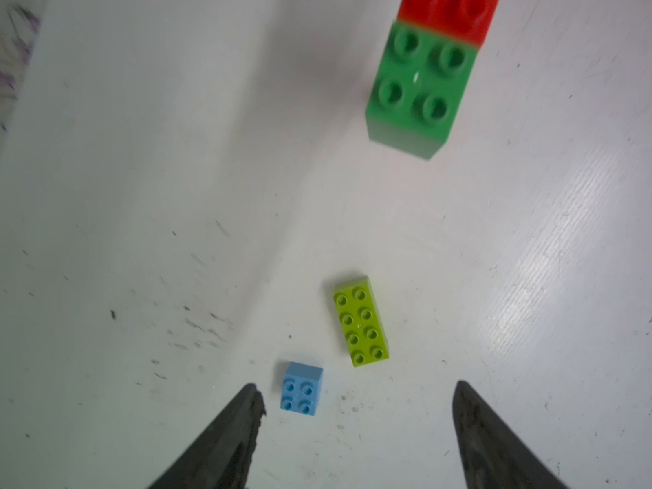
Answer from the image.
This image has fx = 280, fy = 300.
**Question:** Does sliding the small blue brick near (x=301, y=391) across to the green brick near (x=426, y=65) bring it closer to the camera or take it farther from the camera?
**Answer:** Closer

**Question:** The gripper should line up with the small blue brick near (x=301, y=391); which way should it move sideways?
**Answer:** Left

**Question:** In this photo, with respect to the small blue brick near (x=301, y=391), does the green brick near (x=426, y=65) appear left or right?
**Answer:** Right

**Question:** On screen, relative to the small blue brick near (x=301, y=391), is the green brick near (x=426, y=65) up or down?
**Answer:** Up

